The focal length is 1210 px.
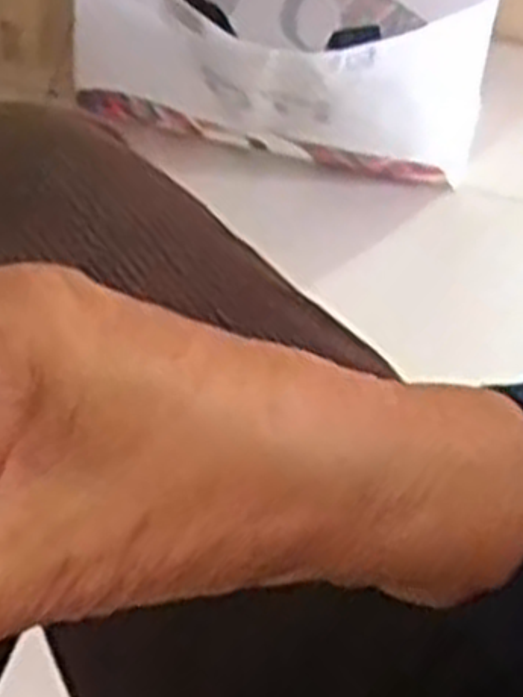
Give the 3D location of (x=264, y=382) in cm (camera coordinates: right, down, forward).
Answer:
(0.0, 0.6, 22.8)

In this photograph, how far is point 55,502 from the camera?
21.1 cm

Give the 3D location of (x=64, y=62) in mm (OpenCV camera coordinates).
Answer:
(-171, -248, 1037)

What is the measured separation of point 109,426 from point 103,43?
76.9 centimetres

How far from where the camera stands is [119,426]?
0.701ft

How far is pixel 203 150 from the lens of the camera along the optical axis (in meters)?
1.01

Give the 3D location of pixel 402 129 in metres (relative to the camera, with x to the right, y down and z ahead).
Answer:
(0.107, -0.167, 0.921)

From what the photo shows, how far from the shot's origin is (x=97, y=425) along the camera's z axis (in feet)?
0.70

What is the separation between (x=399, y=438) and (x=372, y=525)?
1.8cm

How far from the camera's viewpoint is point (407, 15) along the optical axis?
41.94 inches

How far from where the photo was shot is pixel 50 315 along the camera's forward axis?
21.7cm

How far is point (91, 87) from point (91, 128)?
1.781ft

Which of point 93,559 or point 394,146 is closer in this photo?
point 93,559

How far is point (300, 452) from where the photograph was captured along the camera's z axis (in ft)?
0.74

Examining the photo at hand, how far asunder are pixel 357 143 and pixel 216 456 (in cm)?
74.7

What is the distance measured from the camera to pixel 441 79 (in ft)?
2.95

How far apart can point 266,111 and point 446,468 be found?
69.6 cm

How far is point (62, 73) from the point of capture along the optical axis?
1045mm

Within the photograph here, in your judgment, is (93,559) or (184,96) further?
(184,96)

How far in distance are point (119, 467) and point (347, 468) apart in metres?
0.04
